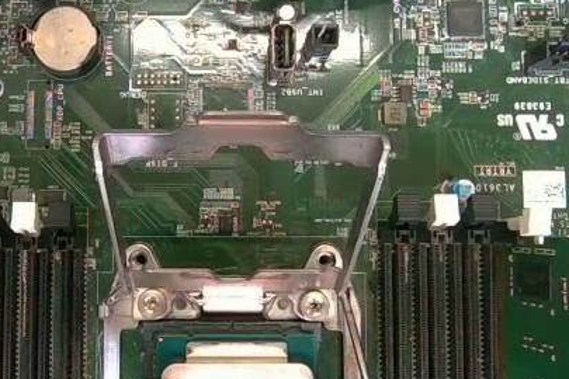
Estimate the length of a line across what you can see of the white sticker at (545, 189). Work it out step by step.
Physical size ≈ 1.3 cm
Edges: (523, 189), (565, 189)
Apparent size = 565 − 523 = 42 px
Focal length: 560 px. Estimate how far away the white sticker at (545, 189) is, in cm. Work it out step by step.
Distance = focal length × physical size / apparent size = 560 × 1.3 / 42 = 17.3 cm
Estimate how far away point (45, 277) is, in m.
0.16
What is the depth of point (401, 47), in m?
0.17
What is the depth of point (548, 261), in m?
0.14
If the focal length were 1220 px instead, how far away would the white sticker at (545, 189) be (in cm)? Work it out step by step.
Distance = focal length × physical size / apparent size = 1220 × 1.3 / 42 = 37.8 cm
